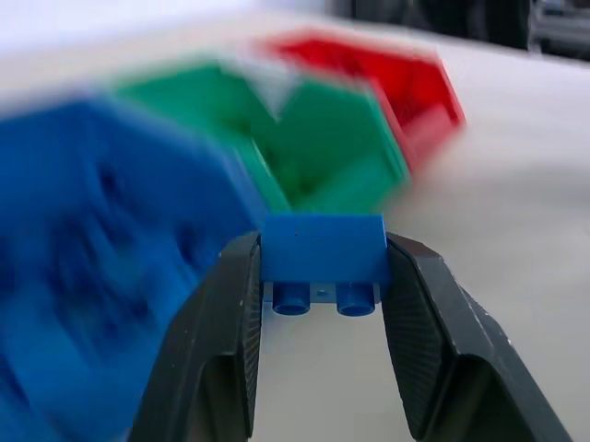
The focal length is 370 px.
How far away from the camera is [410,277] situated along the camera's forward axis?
7.7cm

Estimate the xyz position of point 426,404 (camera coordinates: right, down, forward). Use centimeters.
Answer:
(2.4, 3.4, 6.6)

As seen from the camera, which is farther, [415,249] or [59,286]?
[59,286]

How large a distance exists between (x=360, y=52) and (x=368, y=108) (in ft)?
0.510

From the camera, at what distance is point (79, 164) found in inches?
8.65

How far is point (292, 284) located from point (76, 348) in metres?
0.124

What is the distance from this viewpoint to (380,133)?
23.5 cm

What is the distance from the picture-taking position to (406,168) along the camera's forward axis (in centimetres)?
24.1

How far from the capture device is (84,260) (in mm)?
205

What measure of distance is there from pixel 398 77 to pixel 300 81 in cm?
12.4

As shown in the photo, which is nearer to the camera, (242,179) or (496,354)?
(496,354)

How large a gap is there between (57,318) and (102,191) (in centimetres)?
8.6

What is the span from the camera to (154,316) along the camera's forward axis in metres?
0.175

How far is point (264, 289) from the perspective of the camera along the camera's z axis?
9.7 centimetres

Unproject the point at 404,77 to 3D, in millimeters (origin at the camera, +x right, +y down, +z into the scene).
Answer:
(102, -134, 335)

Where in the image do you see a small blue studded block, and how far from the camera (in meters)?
(323, 247), 0.094 meters

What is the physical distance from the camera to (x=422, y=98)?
32.9 cm

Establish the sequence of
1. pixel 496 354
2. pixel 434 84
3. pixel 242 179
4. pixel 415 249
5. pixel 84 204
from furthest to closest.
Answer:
pixel 434 84
pixel 84 204
pixel 242 179
pixel 415 249
pixel 496 354
